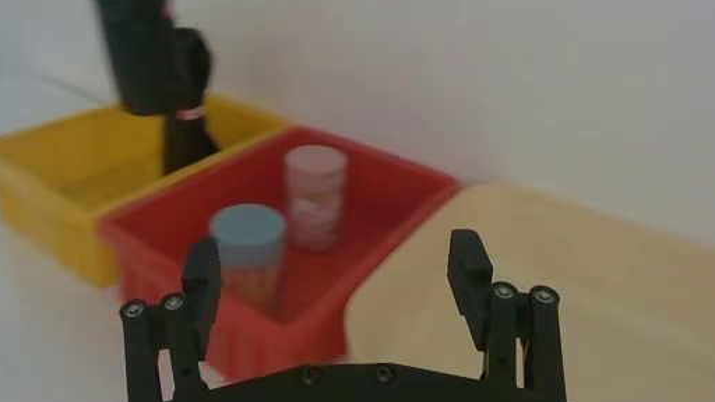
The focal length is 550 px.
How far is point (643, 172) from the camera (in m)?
0.397
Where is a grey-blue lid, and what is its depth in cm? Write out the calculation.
Position in the image: (249, 229)
Edge pixels: (211, 235), (284, 235)
Span in pixels = 284 - 211 = 73 px
Actual span ≈ 4.6 cm
Distance = focal length * actual span / span in pixels = 550 * 4.6 / 73 = 34.7 cm
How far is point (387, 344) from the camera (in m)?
0.370
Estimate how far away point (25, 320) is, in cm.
38.8
